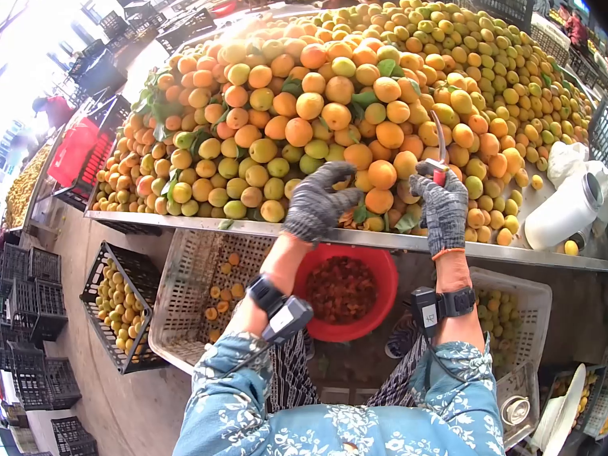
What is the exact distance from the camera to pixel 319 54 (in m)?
0.384

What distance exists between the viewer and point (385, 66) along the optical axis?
1.203 feet

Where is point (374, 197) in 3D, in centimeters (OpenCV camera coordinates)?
(12.3, -5.4, 41.6)

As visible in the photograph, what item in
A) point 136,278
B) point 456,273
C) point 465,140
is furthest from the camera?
point 136,278

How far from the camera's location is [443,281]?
0.294 meters

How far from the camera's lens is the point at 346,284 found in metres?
0.748

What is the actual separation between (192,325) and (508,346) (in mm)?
1127

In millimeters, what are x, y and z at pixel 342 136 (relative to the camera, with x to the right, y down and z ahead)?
(71, -169, 427)

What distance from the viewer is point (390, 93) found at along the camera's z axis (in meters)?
0.361

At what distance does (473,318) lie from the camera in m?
0.258

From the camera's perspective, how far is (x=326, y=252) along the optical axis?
860mm

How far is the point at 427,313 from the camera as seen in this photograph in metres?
0.287

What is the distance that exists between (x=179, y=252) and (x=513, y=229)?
932 mm

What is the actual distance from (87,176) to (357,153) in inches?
37.03

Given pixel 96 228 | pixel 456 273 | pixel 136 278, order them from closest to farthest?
pixel 456 273, pixel 136 278, pixel 96 228

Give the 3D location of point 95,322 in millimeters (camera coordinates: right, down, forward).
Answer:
(-863, 383, 683)

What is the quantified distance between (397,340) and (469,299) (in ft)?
1.353

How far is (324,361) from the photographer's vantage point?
76.0cm

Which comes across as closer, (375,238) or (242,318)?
(242,318)

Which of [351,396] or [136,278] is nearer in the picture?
[351,396]

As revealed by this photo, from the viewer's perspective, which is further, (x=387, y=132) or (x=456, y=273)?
(x=387, y=132)

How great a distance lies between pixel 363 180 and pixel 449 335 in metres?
0.294

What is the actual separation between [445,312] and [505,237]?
0.273 m
